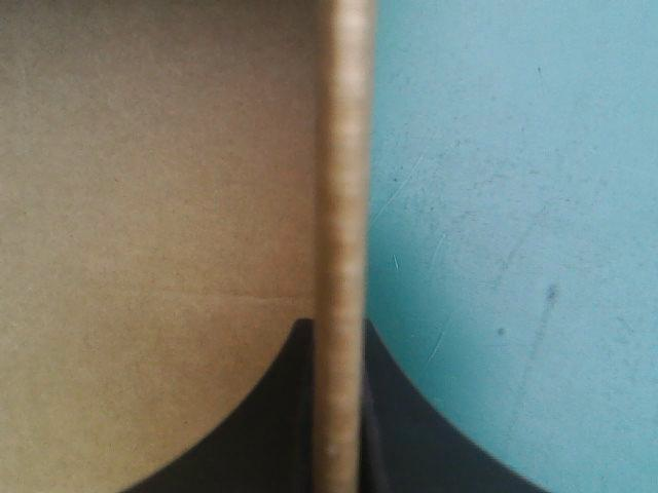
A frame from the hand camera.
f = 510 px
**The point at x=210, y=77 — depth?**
14.2 cm.

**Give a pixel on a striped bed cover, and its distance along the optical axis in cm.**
Not in frame.

